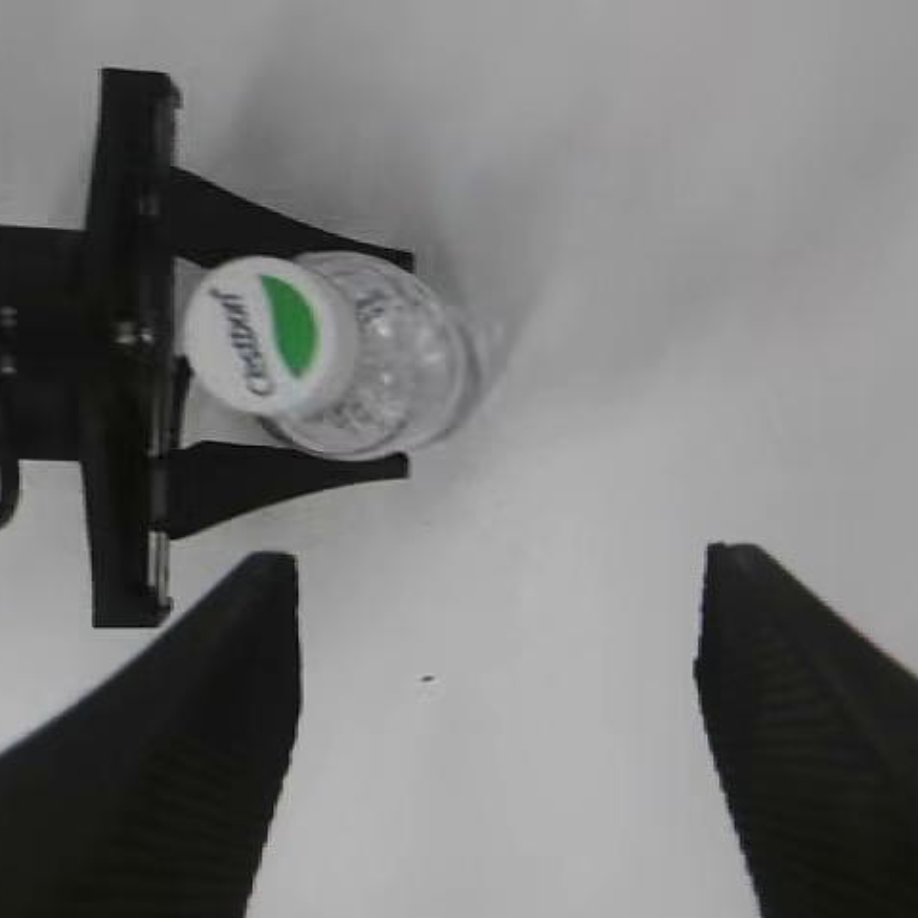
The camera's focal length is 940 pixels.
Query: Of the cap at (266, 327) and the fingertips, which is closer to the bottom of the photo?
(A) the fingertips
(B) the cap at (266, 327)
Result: (A)
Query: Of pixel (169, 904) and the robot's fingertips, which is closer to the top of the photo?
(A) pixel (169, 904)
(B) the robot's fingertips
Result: (B)
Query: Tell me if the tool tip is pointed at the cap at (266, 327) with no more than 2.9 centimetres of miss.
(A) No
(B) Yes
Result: (A)
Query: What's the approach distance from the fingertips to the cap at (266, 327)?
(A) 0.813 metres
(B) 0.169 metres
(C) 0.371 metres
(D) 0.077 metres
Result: (D)
